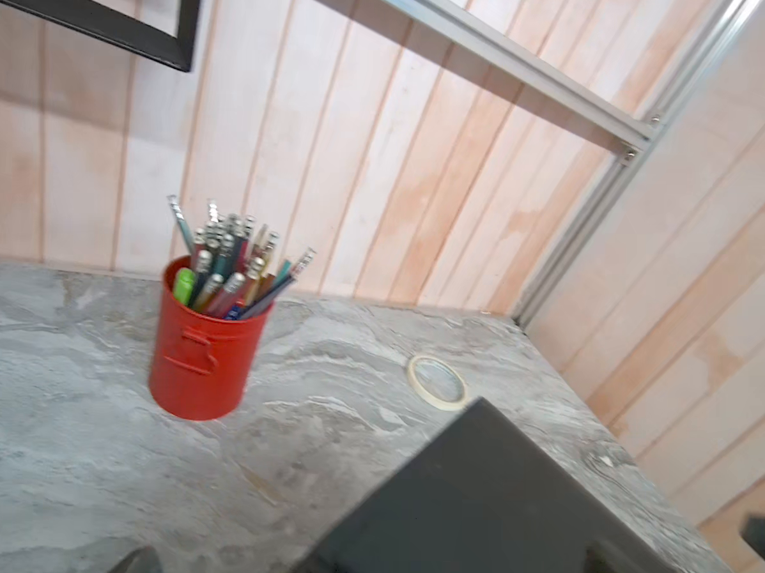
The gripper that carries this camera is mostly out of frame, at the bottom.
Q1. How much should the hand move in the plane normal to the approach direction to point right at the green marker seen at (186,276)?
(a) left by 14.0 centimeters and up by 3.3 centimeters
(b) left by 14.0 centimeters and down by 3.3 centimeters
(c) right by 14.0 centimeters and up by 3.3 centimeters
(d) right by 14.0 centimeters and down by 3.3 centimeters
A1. (b) left by 14.0 centimeters and down by 3.3 centimeters

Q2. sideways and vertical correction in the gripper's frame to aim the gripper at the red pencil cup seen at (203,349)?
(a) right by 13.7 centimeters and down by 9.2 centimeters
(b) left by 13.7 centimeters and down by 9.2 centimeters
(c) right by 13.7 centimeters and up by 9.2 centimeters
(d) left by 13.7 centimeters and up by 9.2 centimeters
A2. (b) left by 13.7 centimeters and down by 9.2 centimeters

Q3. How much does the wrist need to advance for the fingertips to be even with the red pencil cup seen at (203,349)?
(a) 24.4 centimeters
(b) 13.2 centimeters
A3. (a) 24.4 centimeters

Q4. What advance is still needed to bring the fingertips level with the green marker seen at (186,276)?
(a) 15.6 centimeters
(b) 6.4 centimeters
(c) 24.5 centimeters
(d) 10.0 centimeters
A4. (c) 24.5 centimeters

